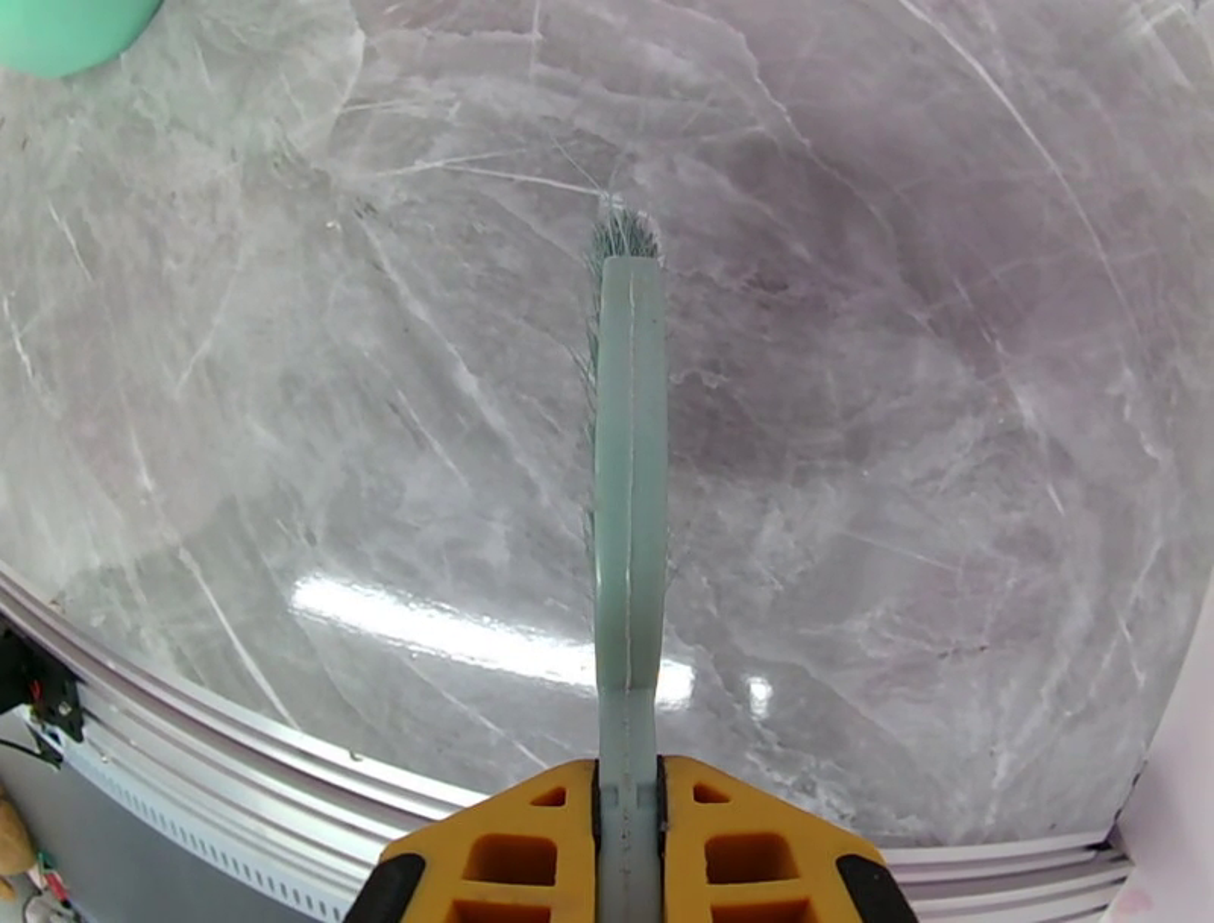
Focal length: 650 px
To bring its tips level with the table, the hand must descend 18 cm.
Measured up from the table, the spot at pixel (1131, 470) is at 0 cm.
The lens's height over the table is 26 cm.
